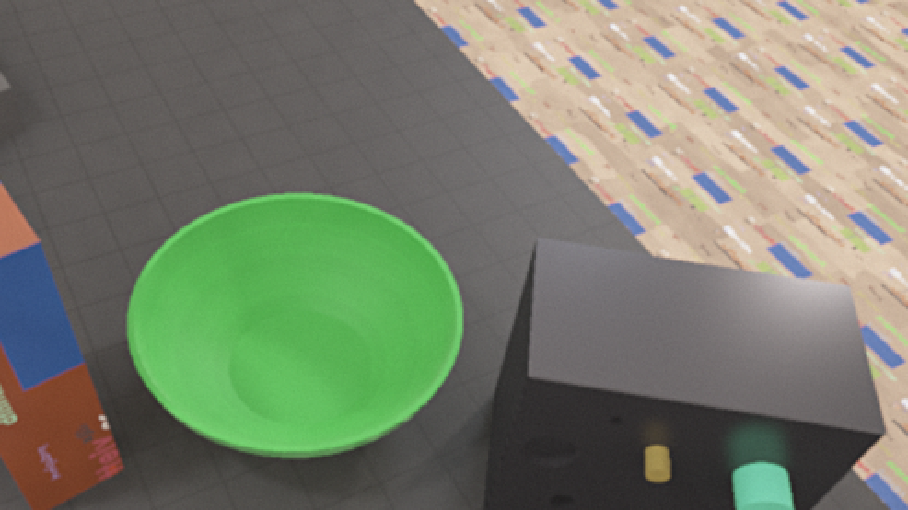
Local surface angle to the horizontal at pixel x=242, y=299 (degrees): 40
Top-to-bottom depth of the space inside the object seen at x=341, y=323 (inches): 1.5
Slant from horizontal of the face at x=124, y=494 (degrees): 0
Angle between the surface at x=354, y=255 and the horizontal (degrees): 49
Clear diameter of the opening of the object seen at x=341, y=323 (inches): 4.7
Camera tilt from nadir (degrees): 44
